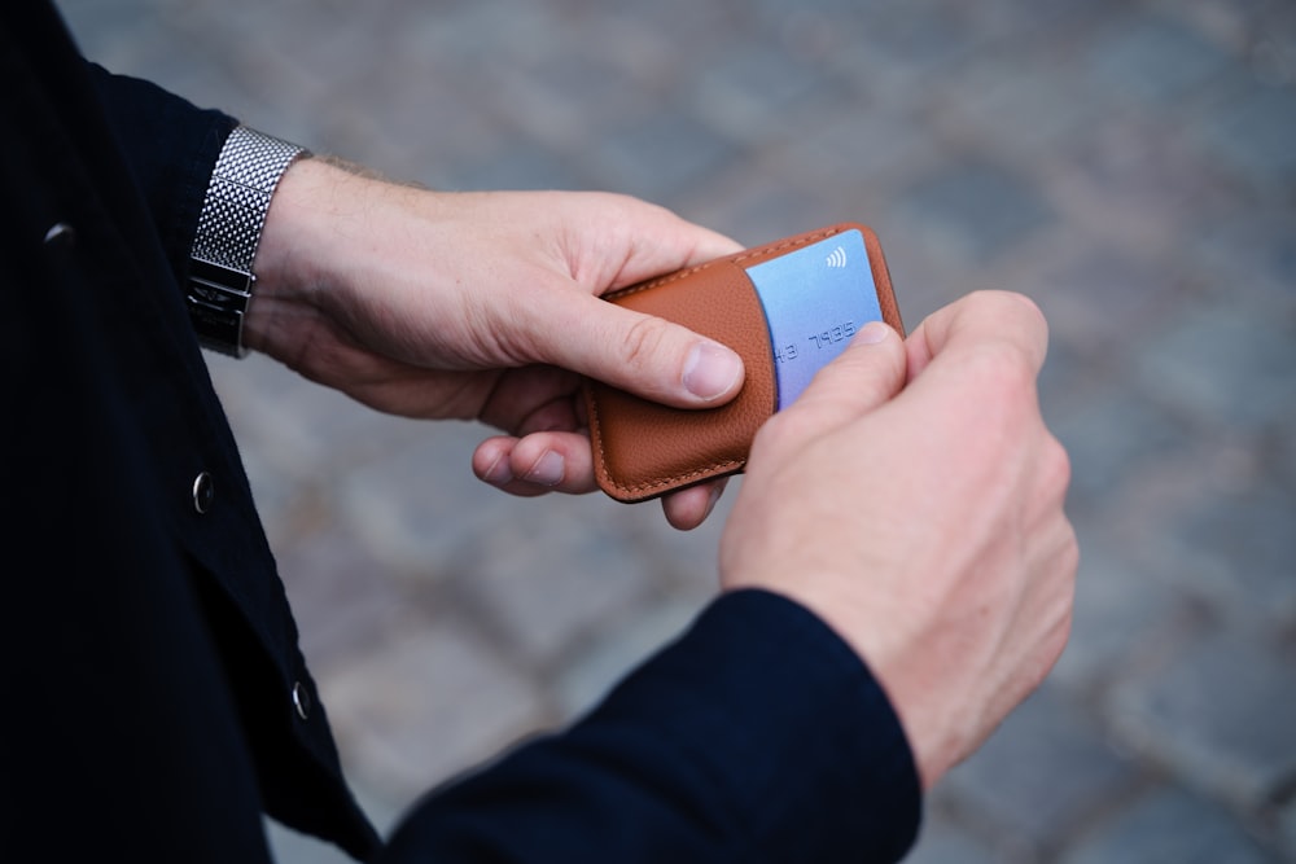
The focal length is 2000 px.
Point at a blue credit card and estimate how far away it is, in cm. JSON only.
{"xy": [814, 306], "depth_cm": 59.1}
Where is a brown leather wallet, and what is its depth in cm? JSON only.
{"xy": [704, 433], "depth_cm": 59.6}
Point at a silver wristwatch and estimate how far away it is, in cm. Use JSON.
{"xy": [232, 235], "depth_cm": 60.4}
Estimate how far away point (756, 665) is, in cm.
43.2
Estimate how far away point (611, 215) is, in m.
0.639
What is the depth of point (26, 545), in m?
0.402
